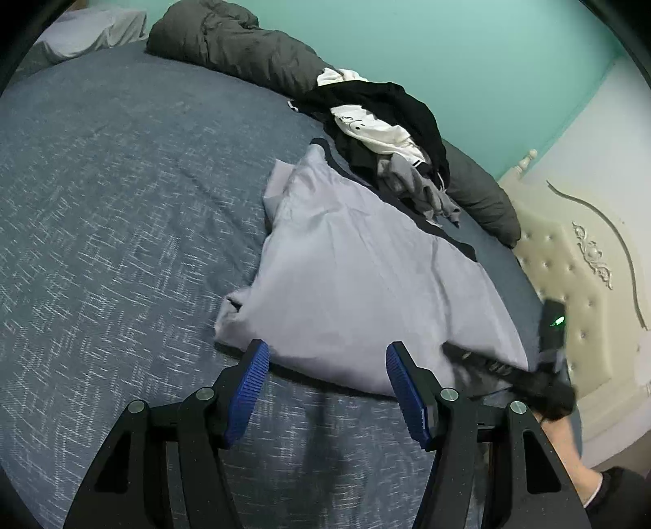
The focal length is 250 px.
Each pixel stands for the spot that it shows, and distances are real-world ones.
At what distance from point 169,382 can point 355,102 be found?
667 mm

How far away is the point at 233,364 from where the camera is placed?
0.483ft

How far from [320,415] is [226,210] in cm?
19.3

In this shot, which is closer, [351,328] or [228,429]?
[228,429]

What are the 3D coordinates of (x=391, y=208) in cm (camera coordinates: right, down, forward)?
(9.9, -10.2, 35.1)

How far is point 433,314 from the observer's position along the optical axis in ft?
0.87

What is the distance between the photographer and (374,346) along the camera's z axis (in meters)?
0.18

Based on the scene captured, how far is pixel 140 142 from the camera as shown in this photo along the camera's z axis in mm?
201

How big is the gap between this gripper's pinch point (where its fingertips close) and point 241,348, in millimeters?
54

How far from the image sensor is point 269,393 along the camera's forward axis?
0.15 metres

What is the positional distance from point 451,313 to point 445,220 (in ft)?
1.58

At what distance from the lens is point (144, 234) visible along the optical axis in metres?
0.15

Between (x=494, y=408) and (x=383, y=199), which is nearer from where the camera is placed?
(x=494, y=408)

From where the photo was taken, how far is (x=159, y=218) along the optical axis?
0.554ft

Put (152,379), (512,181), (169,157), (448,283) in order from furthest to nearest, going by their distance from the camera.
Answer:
(512,181) → (448,283) → (169,157) → (152,379)

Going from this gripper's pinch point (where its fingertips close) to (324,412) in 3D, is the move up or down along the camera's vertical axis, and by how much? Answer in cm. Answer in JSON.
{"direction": "down", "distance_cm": 6.4}

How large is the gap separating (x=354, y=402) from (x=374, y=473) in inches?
2.55

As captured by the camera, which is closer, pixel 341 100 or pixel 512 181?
pixel 341 100

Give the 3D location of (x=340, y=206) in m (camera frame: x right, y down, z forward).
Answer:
(0.016, -0.071, 0.242)

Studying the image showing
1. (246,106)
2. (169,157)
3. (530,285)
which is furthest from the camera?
(530,285)

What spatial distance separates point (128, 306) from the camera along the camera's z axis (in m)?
0.12

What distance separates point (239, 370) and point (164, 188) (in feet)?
0.64

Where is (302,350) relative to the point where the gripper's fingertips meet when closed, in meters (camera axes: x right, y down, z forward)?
(-0.014, 0.012, 0.026)

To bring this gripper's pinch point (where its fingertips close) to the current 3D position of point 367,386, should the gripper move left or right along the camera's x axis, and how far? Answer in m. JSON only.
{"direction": "right", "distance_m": 0.033}

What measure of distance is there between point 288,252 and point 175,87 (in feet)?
1.55

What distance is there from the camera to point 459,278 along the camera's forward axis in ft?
1.21

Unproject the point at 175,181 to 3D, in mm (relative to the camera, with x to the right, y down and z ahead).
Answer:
(-145, -94, 200)
